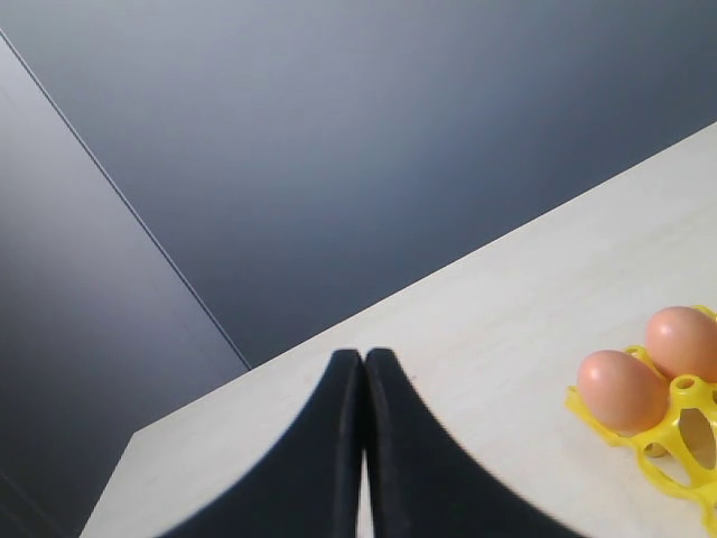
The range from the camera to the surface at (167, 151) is 86.6 cm.
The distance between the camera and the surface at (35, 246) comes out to 95.5 cm.
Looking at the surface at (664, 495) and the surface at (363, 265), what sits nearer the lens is the surface at (664, 495).
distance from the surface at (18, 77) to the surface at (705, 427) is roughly 91.7 cm
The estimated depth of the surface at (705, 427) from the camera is 28.6 cm.
